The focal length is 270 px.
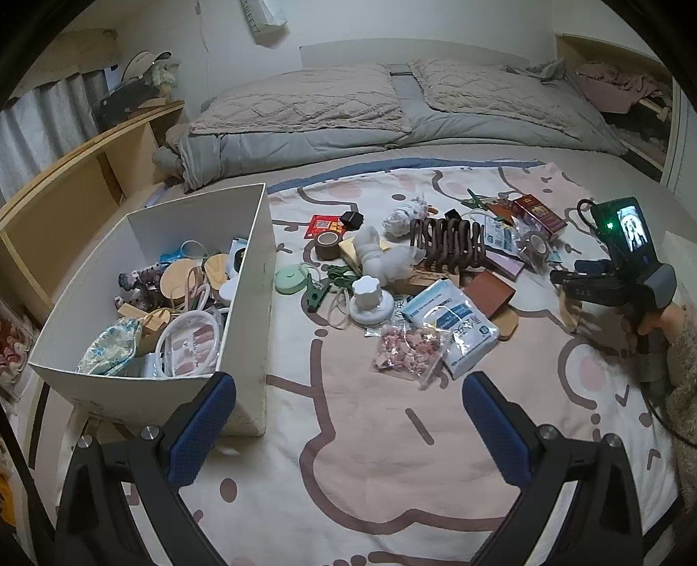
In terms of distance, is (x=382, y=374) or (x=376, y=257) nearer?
(x=382, y=374)

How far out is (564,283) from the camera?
0.235 meters

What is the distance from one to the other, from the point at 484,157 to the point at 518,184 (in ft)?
0.737

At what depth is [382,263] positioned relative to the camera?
28.9 centimetres

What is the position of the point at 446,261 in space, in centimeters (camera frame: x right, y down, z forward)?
(11.5, -2.6, 30.5)

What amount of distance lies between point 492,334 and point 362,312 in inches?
5.34

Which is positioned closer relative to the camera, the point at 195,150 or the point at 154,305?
the point at 154,305

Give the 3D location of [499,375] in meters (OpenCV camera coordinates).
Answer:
(0.142, 0.085, 0.216)

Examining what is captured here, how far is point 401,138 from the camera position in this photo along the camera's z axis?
0.738 meters

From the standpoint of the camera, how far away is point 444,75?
0.735m

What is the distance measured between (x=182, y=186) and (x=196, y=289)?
684 millimetres

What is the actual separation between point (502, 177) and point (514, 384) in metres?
0.477

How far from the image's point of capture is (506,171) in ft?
1.651

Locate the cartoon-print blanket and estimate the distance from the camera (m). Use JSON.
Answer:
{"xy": [371, 459], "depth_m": 0.182}

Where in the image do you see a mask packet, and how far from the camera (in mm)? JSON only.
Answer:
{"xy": [456, 330], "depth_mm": 245}

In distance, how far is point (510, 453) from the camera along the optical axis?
0.061 metres

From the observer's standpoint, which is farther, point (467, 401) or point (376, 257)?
point (376, 257)

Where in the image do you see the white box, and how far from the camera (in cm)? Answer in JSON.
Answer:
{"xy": [243, 268], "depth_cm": 21.5}

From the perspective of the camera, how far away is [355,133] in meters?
0.719

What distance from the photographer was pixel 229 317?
0.171 m
